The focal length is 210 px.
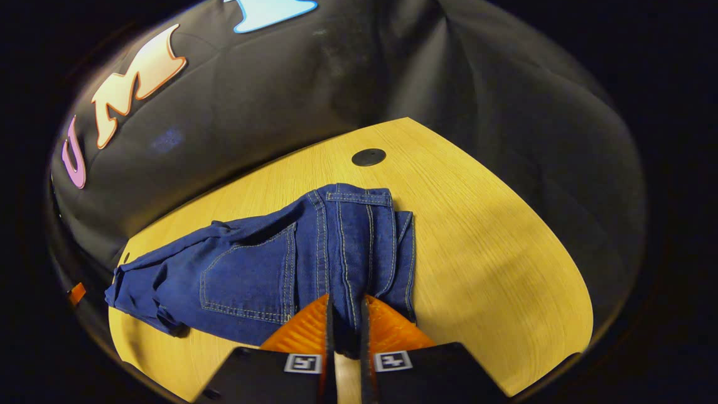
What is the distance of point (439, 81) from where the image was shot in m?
0.414

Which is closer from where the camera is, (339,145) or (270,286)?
(270,286)

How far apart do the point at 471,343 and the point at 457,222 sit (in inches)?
5.57

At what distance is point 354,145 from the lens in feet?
1.273

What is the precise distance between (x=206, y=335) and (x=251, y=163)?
40.3 centimetres

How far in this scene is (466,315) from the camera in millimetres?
123

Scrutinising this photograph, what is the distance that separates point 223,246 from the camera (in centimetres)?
20.8

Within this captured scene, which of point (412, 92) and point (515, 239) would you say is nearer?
point (515, 239)

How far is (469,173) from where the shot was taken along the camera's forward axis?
0.259 m

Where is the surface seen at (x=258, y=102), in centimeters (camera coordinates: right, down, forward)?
(-19.7, -23.5, 32.7)

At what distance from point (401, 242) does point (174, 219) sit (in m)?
0.552

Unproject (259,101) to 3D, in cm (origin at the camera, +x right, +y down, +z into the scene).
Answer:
(-19.5, -23.6, 32.6)

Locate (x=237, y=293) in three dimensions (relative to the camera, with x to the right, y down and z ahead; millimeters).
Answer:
(-117, 99, 151)

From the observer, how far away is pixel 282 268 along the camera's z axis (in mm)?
173

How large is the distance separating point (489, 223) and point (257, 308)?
0.255m

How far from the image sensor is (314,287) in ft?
0.497

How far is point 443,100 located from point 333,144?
34.1cm

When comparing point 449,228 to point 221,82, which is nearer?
point 449,228

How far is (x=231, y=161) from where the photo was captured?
39.1 centimetres

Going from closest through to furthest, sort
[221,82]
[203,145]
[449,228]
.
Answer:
[449,228], [221,82], [203,145]

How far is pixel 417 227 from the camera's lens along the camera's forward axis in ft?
0.677

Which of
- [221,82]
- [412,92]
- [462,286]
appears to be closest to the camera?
[462,286]

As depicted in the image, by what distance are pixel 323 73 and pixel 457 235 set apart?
406 millimetres
